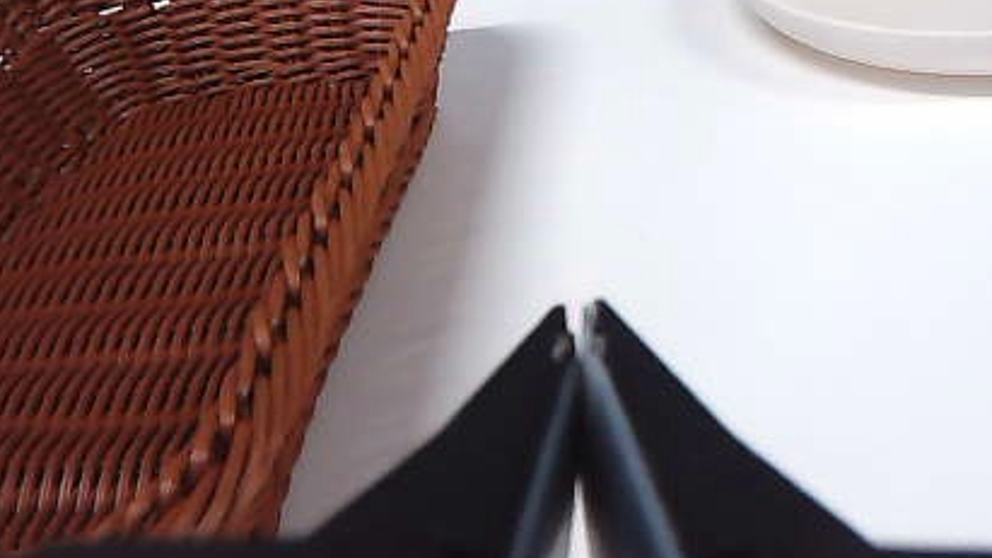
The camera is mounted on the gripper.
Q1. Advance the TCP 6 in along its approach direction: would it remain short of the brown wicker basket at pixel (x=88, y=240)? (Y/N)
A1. Y

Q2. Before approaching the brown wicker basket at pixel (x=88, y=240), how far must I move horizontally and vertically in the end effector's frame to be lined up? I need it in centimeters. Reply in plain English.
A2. To line the gripper up with the brown wicker basket at pixel (x=88, y=240) in its own frame, it should move 17.0 cm left and 10.1 cm down.

